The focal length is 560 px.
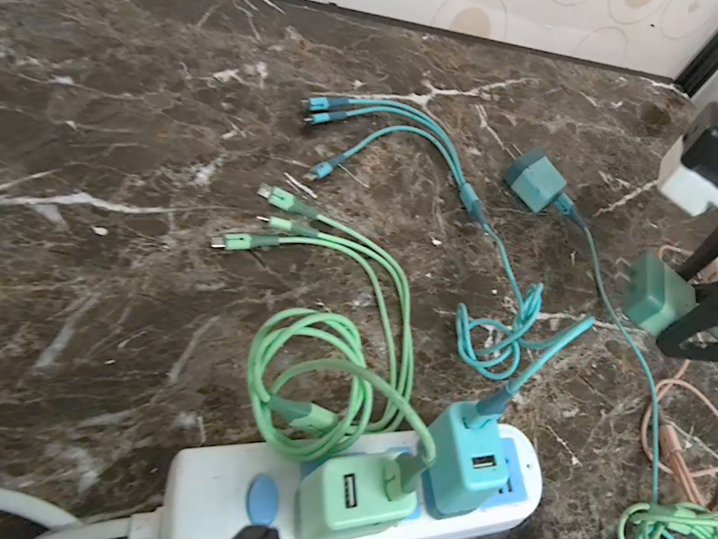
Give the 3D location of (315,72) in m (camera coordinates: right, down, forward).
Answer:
(-0.030, -0.153, 0.483)

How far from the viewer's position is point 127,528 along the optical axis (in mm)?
275

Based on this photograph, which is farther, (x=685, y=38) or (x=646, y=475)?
(x=685, y=38)

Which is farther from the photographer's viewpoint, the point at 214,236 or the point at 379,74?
the point at 379,74

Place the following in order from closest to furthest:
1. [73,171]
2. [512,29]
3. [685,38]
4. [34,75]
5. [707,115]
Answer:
1. [707,115]
2. [73,171]
3. [34,75]
4. [512,29]
5. [685,38]

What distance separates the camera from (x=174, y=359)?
33.2 centimetres

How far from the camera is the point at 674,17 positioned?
690mm

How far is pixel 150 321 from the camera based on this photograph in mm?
338

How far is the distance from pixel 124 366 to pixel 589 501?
282 millimetres

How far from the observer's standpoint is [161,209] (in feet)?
1.227

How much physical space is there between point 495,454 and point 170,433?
0.158m

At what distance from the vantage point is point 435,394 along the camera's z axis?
0.363 metres

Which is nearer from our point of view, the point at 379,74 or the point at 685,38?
the point at 379,74

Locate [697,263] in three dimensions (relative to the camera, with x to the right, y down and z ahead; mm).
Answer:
(221, -3, 326)

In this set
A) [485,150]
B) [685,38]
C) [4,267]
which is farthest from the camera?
[685,38]

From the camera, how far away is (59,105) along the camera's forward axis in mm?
390

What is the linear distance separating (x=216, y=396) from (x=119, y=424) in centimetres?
4.2

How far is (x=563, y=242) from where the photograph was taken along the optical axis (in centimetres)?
47.7

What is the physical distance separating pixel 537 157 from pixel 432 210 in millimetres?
119

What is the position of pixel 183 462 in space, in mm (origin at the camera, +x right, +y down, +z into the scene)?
(-70, 77, 278)

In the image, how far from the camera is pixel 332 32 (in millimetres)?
516

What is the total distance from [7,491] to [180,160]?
0.191m

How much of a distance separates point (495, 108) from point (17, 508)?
45.0 centimetres
